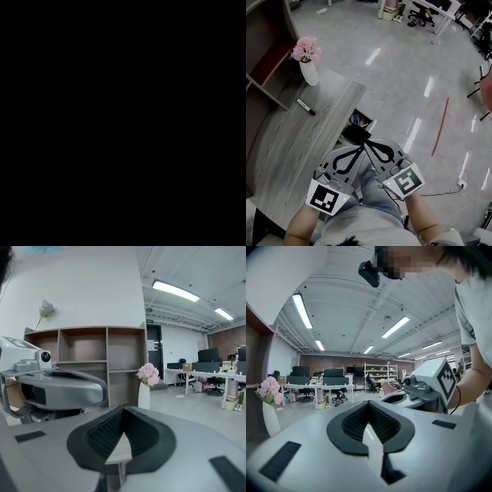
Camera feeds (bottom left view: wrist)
(1) what is distance between the vase at pixel [144, 394] and point [209, 340]
Solution: around 5.65 m
(2) what is distance between point [61, 345] and point [97, 324]
Solution: around 0.31 m
(3) what is distance between point [135, 281] and point [169, 298]
Solution: around 2.04 m
(4) what is distance between point [198, 323] and point [208, 338]
Solution: around 1.35 m
(5) Is point [209, 340] more than 6 m from where the picture was taken? Reply YES or NO.
Solution: NO
(6) How far into the scene is the vase at pixel [144, 394], counting from the camera?
Solution: around 0.50 m
(7) What depth would a depth sensor at the camera report for point [135, 281]?
Solution: around 0.66 m
(8) whats closer to the camera point [169, 298] or point [198, 323]
Solution: point [169, 298]
